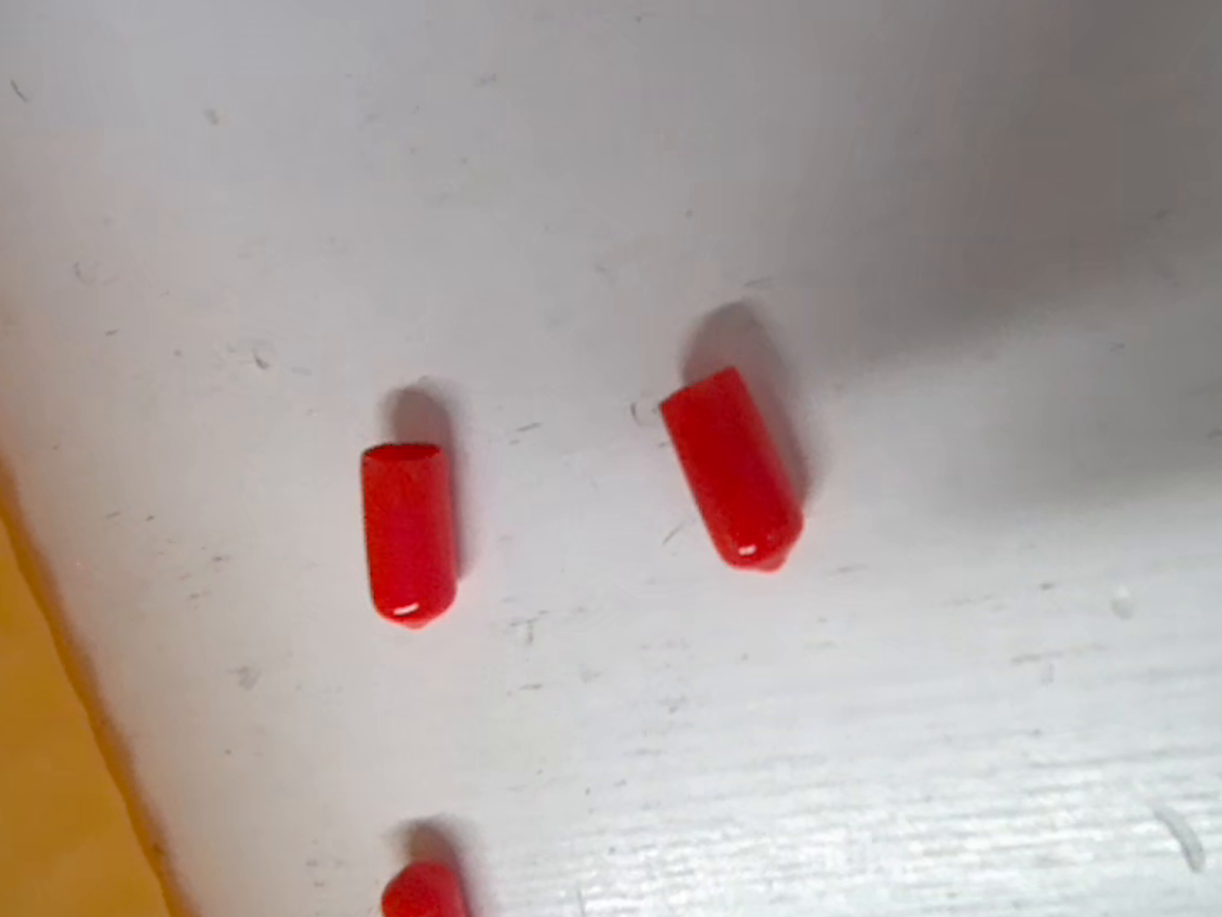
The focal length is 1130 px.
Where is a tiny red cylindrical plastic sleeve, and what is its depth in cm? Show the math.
Pixel: (733, 465)
Edge pixels: (695, 383), (775, 565)
Span in pixels = √((775 − 695)² + (565 − 383)²) = 199 px
Physical span ≈ 2.4 cm
Depth = focal length × physical span ÷ span in pixels = 1130 × 2.4 ÷ 199 = 13.6 cm
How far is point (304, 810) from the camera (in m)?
0.184
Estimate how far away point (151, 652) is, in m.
0.185
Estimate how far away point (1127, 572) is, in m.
0.137
